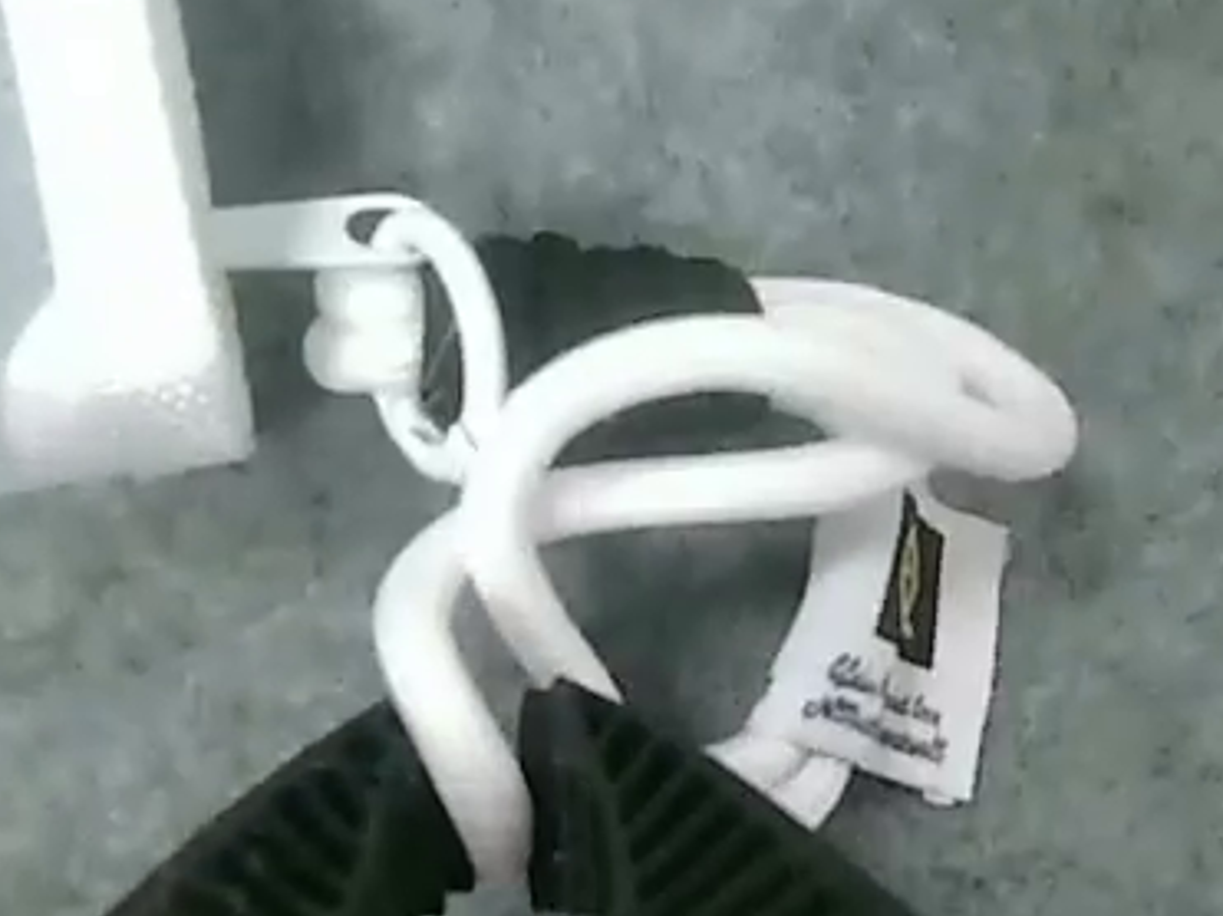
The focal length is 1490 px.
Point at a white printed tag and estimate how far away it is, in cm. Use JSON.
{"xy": [885, 663], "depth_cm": 13.9}
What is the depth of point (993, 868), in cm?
14.3
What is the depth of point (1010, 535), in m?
0.144
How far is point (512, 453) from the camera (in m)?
0.118
